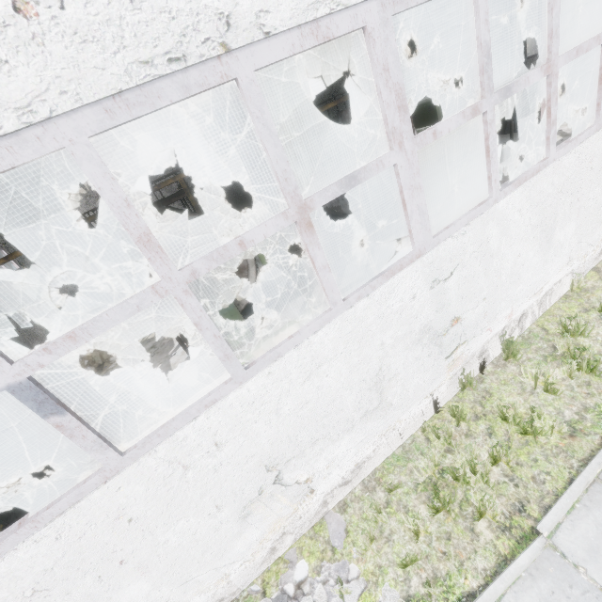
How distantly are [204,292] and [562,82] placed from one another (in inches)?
765

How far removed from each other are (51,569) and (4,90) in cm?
374

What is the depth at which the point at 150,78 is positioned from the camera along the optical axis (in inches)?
79.1

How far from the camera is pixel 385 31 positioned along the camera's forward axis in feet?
8.86

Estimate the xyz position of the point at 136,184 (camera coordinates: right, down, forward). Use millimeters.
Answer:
(-7481, -5295, 13719)

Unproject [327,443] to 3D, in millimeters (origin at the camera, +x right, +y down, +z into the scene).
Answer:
(347, 1844, 3895)

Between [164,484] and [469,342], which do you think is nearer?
[164,484]

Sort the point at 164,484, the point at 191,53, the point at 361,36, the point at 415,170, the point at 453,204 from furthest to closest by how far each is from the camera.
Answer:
the point at 453,204 > the point at 415,170 > the point at 164,484 > the point at 361,36 > the point at 191,53

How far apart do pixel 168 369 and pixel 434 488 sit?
7.80 meters

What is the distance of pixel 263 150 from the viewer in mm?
2578

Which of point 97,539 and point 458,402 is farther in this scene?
point 458,402

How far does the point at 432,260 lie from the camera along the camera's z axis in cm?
381

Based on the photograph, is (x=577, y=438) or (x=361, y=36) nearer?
(x=361, y=36)

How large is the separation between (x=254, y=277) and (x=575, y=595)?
8.83 metres

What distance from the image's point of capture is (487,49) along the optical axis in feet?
10.8

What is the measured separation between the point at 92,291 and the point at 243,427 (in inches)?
740

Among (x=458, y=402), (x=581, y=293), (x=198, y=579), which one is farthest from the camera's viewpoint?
(x=581, y=293)

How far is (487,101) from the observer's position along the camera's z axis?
352 centimetres

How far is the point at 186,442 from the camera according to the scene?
293 cm

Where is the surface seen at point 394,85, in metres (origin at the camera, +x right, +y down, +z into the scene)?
(0.90, -2.08, 2.90)

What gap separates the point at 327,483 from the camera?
13.5ft

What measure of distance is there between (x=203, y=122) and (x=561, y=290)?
19.3 m

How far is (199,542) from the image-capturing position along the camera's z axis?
3.37m
